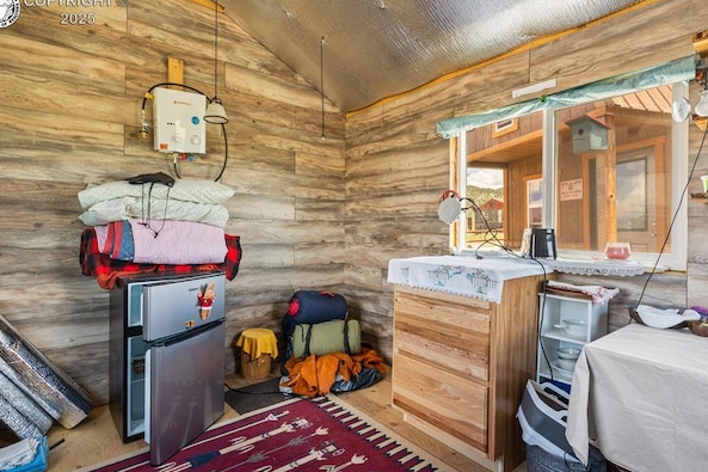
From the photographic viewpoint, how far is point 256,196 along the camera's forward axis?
10.5ft

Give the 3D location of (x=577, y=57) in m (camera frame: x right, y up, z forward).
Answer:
(1.24, 0.98, 2.13)

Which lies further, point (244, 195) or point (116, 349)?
point (244, 195)

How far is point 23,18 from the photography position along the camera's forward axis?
2342mm

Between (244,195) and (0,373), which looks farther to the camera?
(244,195)

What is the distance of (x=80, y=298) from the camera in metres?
2.51

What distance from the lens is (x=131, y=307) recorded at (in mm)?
2041

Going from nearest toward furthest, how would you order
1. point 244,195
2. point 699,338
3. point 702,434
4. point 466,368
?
point 702,434, point 699,338, point 466,368, point 244,195

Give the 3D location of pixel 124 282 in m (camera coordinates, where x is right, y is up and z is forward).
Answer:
(-1.20, -0.24, 2.03)

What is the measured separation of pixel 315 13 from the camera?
267 centimetres

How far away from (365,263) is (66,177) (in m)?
2.25

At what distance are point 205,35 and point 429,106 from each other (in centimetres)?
178

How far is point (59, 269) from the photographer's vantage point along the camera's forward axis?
245 cm

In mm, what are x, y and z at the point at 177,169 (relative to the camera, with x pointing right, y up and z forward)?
(-1298, 490, 2868)

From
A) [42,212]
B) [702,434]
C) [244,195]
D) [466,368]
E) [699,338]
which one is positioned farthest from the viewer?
[244,195]

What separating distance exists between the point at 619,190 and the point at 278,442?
2.32 meters

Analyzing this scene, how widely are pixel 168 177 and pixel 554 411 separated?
2.36 meters

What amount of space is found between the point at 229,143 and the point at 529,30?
86.8 inches

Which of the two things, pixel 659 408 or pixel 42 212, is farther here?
pixel 42 212

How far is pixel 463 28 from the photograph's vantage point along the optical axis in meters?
2.34

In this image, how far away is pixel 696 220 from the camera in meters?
1.75

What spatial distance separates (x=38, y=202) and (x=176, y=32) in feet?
4.88

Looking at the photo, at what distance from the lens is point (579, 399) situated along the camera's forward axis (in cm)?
137
